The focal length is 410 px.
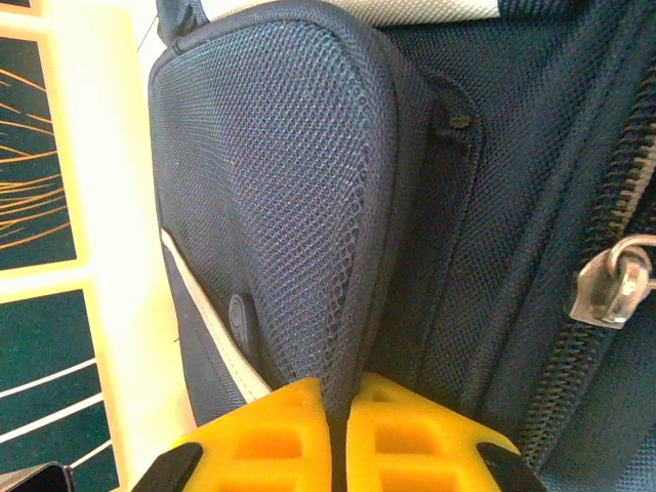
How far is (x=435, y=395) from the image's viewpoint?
0.298 feet

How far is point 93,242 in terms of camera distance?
586 millimetres

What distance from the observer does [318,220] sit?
3.25 inches

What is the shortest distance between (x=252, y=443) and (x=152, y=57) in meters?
0.562

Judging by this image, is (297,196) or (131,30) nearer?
(297,196)

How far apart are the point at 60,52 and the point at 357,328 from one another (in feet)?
2.275

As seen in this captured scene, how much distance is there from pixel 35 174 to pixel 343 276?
631mm

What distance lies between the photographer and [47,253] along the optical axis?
556 millimetres

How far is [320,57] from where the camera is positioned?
0.252 feet

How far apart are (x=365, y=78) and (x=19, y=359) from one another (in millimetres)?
651

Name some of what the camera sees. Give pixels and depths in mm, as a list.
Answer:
- bag (308, 205): 85 mm

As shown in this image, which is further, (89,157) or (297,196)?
(89,157)

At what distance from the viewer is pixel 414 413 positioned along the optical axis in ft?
0.233

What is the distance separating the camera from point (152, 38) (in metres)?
0.499

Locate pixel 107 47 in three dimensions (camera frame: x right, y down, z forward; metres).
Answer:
(-0.332, -0.305, 0.603)

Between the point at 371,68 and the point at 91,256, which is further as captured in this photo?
the point at 91,256

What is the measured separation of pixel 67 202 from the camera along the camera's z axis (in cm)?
56.9

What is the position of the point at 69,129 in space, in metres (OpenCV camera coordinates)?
(-0.370, -0.173, 0.573)
